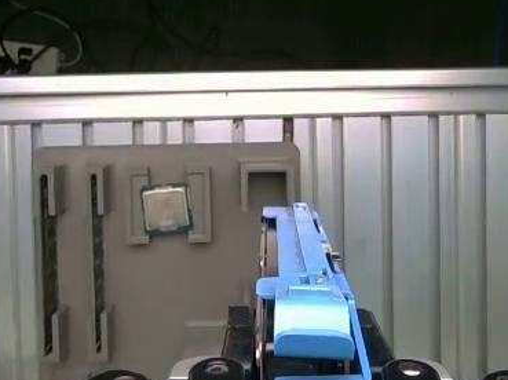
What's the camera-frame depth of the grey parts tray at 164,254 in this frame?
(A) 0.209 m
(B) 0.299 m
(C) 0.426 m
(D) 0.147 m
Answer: C
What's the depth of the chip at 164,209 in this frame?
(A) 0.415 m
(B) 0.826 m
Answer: A
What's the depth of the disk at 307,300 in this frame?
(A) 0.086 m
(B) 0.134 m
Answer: B
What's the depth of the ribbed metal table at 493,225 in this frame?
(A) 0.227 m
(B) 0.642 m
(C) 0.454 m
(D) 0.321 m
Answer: C
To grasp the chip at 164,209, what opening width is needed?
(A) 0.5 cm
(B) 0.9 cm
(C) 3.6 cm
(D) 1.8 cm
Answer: C
